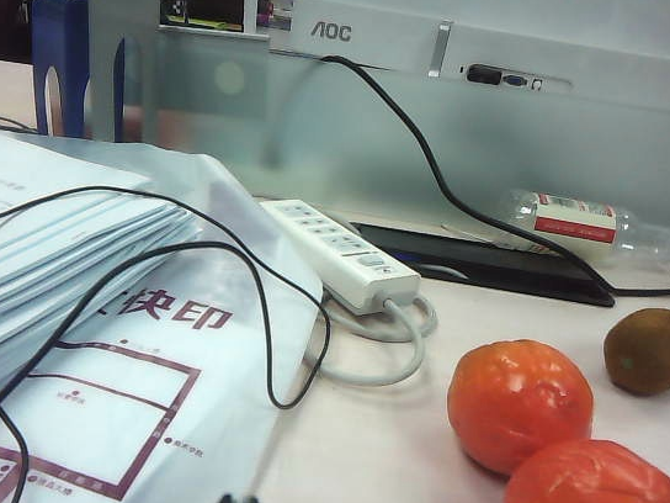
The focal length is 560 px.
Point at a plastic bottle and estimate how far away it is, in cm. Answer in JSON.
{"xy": [605, 233], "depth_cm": 58.6}
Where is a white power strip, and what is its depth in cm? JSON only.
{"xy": [359, 273], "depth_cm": 44.1}
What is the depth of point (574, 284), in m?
0.554
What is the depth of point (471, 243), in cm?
62.1
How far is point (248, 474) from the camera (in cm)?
29.8
